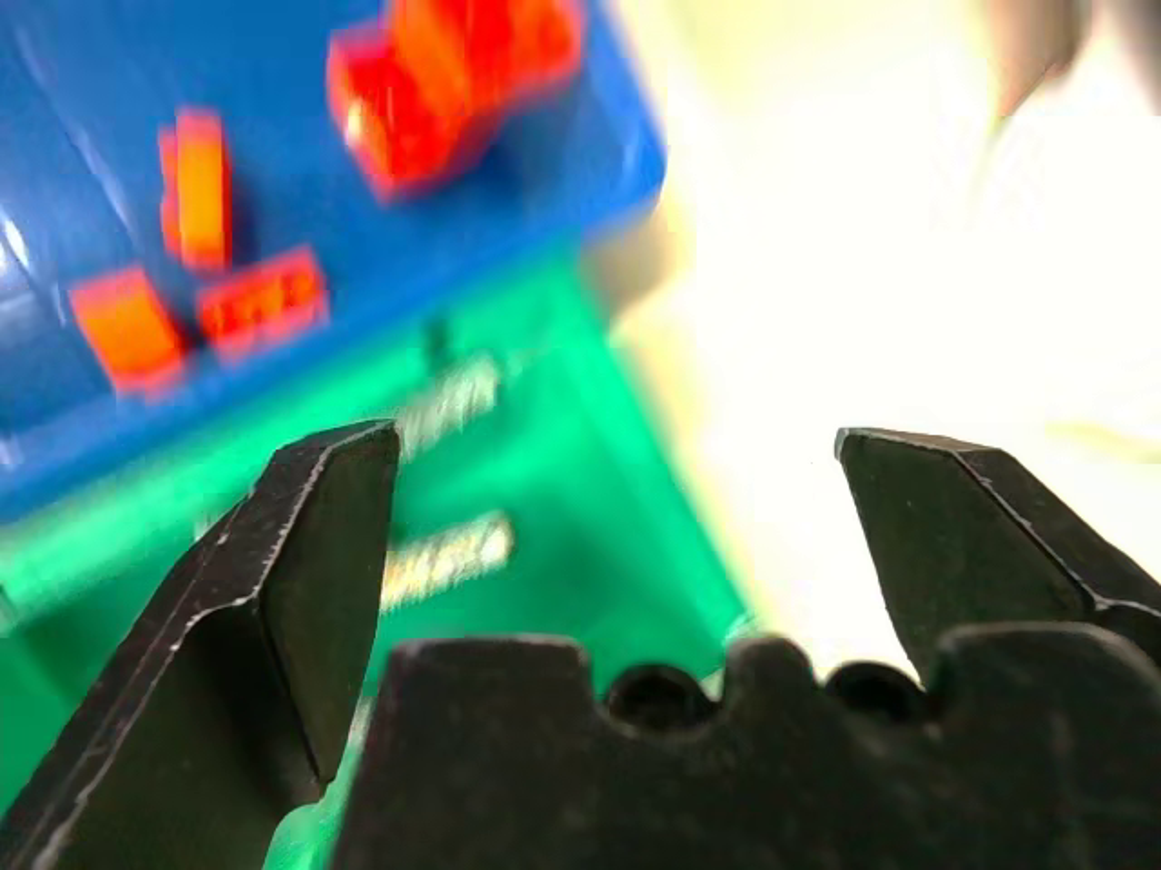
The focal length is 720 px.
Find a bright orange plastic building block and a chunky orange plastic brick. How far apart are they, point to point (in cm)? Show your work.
Bright orange plastic building block: at (122, 318), depth ≈ 18.1 cm
Chunky orange plastic brick: at (273, 299), depth ≈ 19.4 cm
Difference across the image ≈ 3.4 cm
Depth difference = 19.4 - 18.1 = 1.3 cm
Straight-line distance = √(difference across the image² + depth difference²) = √(3.4² + 1.3²) = 3.6 cm
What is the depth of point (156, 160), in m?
0.198
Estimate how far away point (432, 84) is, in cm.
17.5
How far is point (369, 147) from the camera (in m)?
0.195
